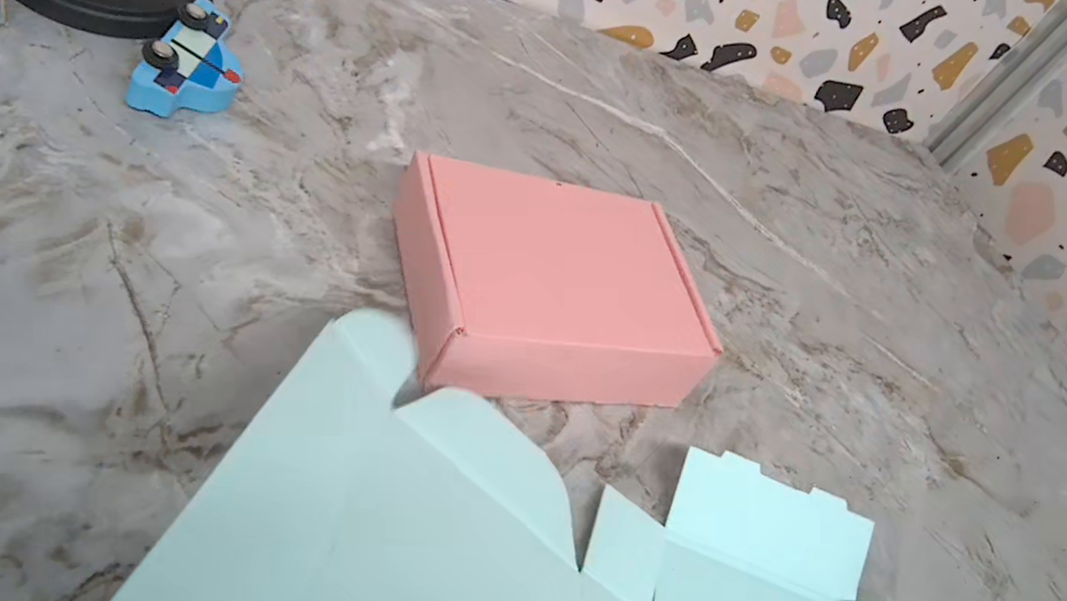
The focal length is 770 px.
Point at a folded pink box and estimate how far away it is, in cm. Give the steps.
Location: (546, 293)
Endpoints: (551, 400), (564, 183)
Span in pixels = √((564 - 551)² + (400 - 183)²) = 217 px
Actual span ≈ 11.1 cm
Distance = focal length × actual span / span in pixels = 770 × 11.1 / 217 = 39.4 cm
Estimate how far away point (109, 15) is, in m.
0.386
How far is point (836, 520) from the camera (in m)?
0.367
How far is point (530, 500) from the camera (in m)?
0.321
